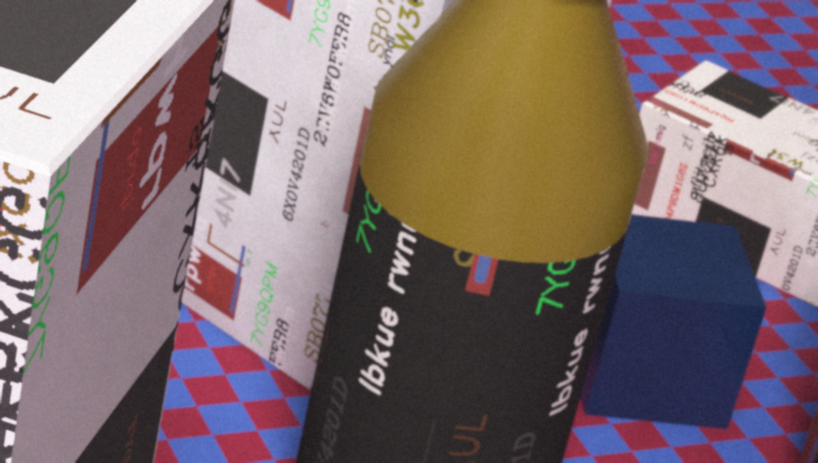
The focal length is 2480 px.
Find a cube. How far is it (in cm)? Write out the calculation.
Position in the image: (675, 326)
Edges: (654, 420), (709, 223)
Size in the image = √((709 − 654)² + (420 − 223)²) = 205 px
Physical size ≈ 5.7 cm
Distance = focal length × physical size / size in the image = 2480 × 5.7 / 205 = 69.0 cm
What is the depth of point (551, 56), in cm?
51.3
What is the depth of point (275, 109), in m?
0.623
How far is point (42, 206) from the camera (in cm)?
29.5
